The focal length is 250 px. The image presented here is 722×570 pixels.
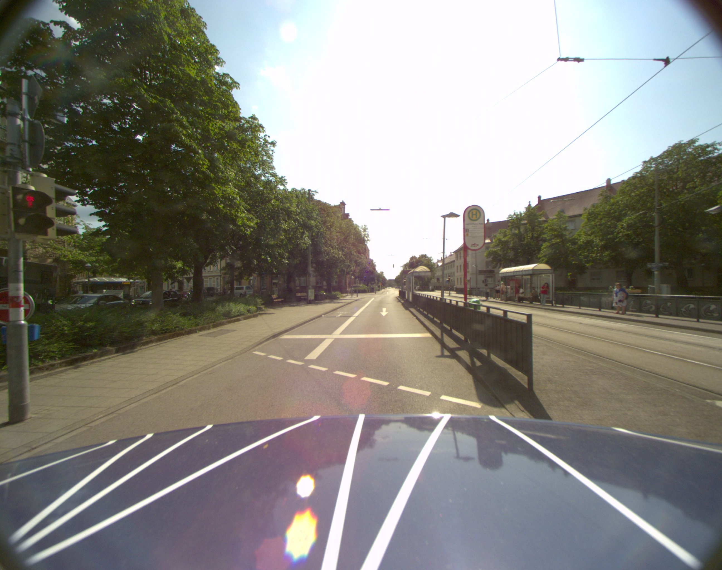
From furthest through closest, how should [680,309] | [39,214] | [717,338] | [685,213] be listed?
[685,213] > [680,309] > [717,338] > [39,214]

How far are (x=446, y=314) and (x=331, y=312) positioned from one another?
9.90 m

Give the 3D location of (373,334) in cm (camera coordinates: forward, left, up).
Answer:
(888, -38, -163)

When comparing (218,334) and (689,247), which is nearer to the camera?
(218,334)

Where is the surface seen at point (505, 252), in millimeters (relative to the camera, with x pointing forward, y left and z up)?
(44027, -24910, 6231)

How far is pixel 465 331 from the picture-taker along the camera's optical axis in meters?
6.09

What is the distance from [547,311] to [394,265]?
4177 centimetres

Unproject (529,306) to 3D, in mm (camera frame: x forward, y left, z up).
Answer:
(17843, -11743, -1305)

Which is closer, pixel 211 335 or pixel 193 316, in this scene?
pixel 211 335

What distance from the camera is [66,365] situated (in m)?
5.04

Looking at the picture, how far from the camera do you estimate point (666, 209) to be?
19613 millimetres

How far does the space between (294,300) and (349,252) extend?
987 cm

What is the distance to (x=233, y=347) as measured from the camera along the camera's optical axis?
23.5ft

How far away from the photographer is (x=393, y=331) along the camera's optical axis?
30.4ft

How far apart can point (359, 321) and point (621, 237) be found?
29161 millimetres

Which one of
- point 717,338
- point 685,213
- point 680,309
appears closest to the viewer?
point 717,338

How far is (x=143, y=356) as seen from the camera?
6.20 meters

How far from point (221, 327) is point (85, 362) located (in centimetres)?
434

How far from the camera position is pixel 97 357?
557 centimetres

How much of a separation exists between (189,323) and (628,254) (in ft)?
111

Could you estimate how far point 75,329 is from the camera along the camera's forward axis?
5402mm

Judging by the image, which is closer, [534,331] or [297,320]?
[534,331]

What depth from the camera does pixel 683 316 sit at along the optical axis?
993cm
